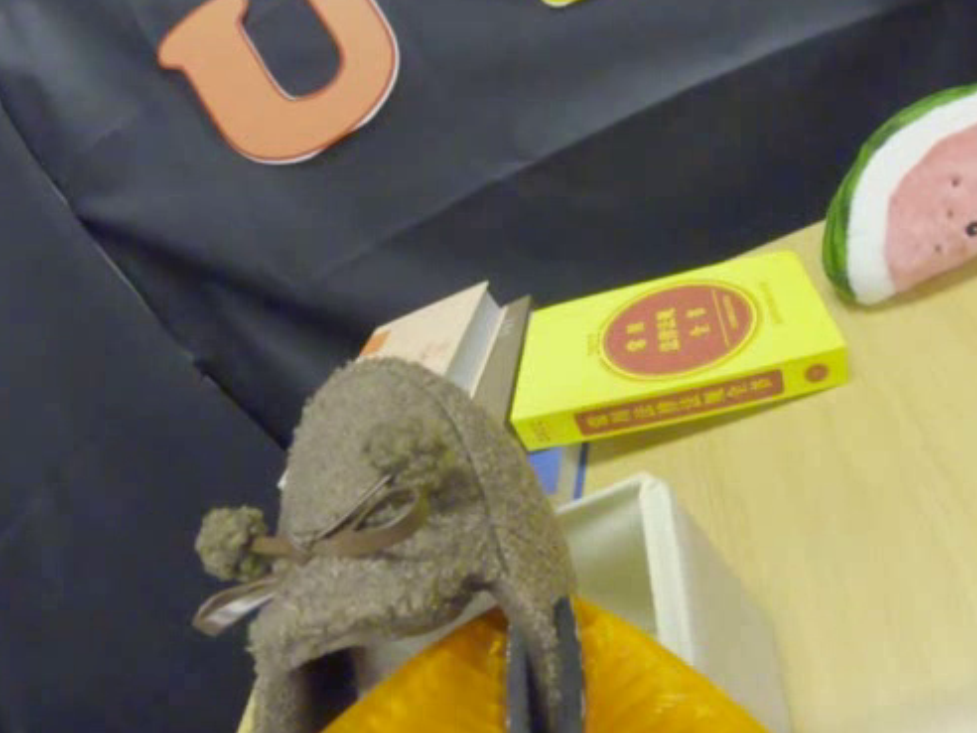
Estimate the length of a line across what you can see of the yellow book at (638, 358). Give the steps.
True size ≈ 26.3 cm
Opposite edges: (517, 388), (829, 312)
Size in pixels = sqrt((829 - 517)^2 + (388 - 312)^2) = 321 px
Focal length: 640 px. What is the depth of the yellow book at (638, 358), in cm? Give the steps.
Depth = focal length * true size / size in pixels = 640 * 26.3 / 321 = 52.4 cm
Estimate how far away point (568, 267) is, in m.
0.847
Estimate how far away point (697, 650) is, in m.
0.182
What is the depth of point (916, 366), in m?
0.435
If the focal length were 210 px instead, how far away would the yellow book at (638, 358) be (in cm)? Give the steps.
Depth = focal length * true size / size in pixels = 210 * 26.3 / 321 = 17.2 cm
